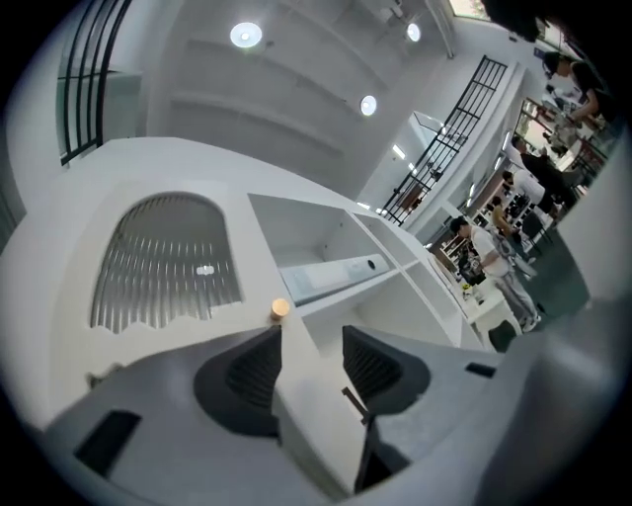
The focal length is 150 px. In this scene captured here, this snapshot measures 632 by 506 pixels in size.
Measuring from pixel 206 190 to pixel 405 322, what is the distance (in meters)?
0.646

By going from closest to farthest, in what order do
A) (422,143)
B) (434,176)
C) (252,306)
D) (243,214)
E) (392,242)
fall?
(252,306) → (243,214) → (392,242) → (434,176) → (422,143)

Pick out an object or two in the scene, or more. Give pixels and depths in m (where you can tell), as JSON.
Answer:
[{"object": "cabinet door", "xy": [163, 262]}, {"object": "small round knob", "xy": [280, 308], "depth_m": 0.152}, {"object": "open shelves", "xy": [369, 312], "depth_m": 0.517}]

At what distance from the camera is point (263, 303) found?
0.544ft

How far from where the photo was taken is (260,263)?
0.204 m

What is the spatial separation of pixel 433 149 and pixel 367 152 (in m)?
2.226

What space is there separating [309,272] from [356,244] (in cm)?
35.1

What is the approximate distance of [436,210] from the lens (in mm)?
3203

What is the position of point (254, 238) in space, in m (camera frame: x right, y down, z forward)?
(-0.099, -0.026, 0.229)

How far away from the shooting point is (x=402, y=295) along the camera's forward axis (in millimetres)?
427

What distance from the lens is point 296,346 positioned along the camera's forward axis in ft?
0.491

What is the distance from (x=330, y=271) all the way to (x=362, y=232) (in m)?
0.316

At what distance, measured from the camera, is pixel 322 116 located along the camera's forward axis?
11.094 feet

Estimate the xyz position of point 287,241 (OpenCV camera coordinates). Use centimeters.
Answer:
(-10.3, -4.9, 54.6)

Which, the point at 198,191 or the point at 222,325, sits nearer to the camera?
the point at 222,325

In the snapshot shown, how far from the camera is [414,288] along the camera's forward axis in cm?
40.2

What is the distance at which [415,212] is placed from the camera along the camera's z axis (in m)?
3.595

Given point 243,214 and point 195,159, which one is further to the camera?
point 195,159
